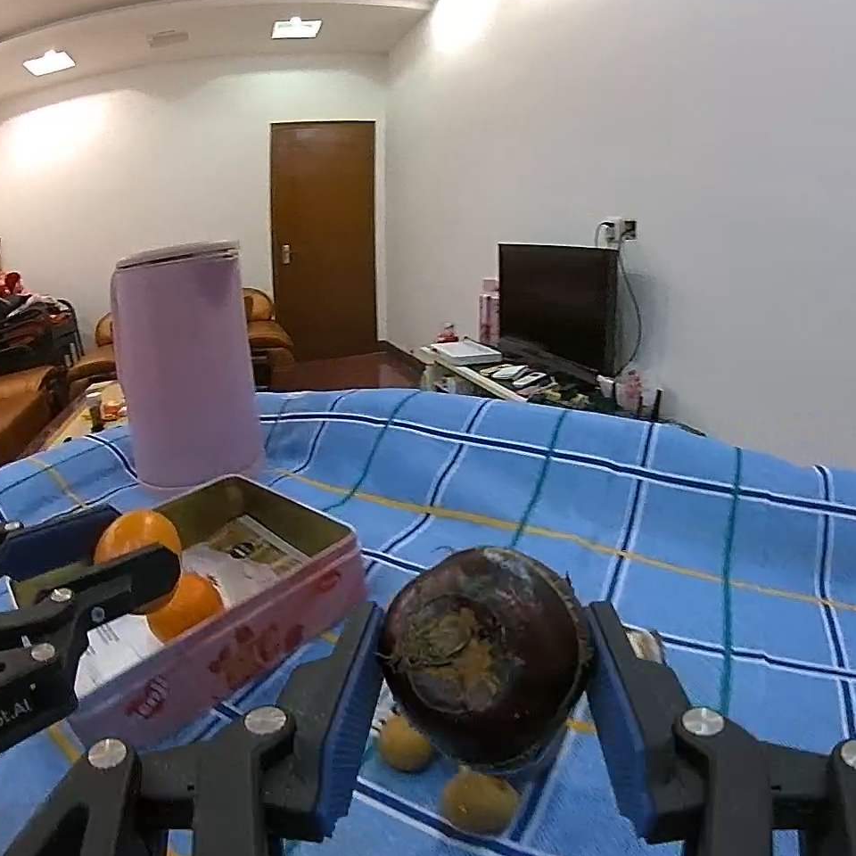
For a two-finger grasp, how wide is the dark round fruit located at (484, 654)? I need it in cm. 4.2 centimetres
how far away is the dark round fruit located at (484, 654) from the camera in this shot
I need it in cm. 9.7 centimetres
